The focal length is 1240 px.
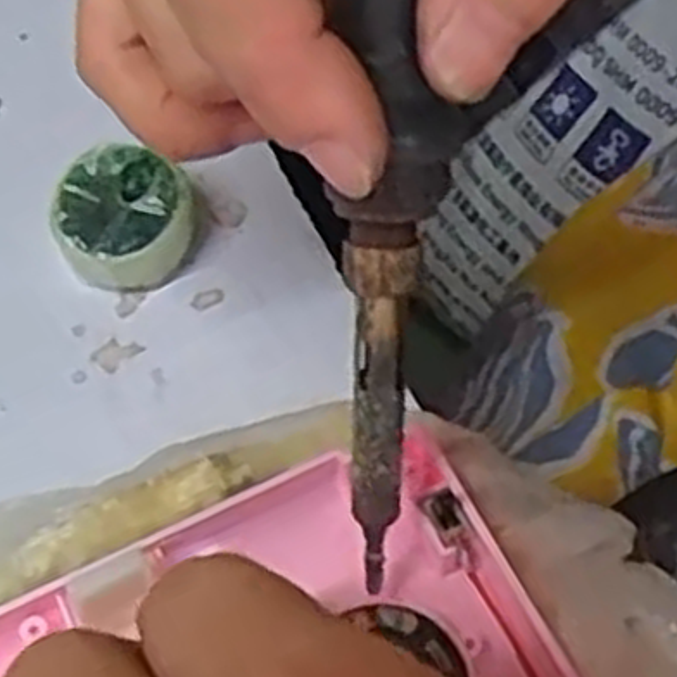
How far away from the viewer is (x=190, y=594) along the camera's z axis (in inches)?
6.69

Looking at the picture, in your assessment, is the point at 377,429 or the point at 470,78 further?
the point at 377,429

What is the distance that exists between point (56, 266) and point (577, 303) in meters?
0.157

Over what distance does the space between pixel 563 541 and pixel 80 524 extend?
8.7 centimetres

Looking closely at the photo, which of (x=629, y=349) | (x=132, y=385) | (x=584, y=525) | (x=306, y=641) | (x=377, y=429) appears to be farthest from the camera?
(x=629, y=349)

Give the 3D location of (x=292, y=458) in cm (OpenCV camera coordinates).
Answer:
(-0.9, 2.2, 23.2)

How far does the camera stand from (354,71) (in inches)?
6.86

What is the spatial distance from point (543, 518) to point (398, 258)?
64 mm

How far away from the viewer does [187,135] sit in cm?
22.5

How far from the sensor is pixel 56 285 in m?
0.297

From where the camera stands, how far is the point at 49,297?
296 millimetres

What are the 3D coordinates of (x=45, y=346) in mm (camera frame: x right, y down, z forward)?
(-69, 2, 290)

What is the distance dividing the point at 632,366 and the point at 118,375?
0.158 meters

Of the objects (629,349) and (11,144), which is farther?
(629,349)

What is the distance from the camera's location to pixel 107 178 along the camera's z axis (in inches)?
11.59

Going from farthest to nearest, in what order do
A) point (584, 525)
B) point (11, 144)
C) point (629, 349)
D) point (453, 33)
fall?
point (629, 349)
point (11, 144)
point (584, 525)
point (453, 33)

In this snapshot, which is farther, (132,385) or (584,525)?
(132,385)

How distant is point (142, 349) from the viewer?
28.9 centimetres

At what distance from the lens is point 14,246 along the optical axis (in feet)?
0.997

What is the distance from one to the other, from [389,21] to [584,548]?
0.102 m

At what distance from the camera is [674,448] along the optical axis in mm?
323

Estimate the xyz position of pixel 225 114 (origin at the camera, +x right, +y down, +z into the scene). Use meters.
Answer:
(-0.020, -0.040, 0.219)

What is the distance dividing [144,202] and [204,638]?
0.147 m
